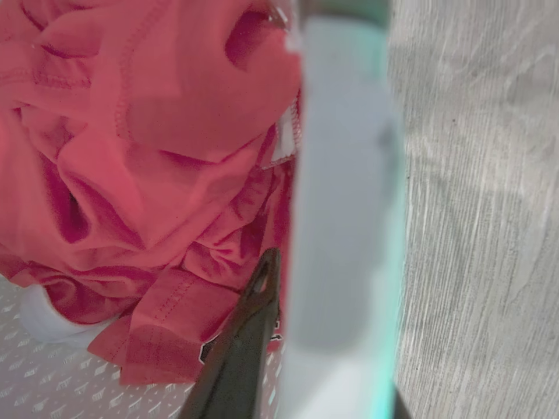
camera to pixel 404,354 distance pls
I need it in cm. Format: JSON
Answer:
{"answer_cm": 21.4}
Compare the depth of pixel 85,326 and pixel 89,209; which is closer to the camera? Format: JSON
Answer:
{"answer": "pixel 89,209"}
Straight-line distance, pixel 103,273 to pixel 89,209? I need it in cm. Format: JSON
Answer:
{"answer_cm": 5.2}
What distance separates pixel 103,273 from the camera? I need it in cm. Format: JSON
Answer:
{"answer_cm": 20.5}
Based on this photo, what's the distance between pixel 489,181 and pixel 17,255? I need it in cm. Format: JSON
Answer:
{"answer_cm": 33.2}
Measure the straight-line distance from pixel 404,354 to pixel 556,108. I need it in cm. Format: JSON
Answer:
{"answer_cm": 19.3}
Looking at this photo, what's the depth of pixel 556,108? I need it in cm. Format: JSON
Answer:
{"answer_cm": 15.8}
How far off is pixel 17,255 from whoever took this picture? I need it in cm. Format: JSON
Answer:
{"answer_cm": 21.1}
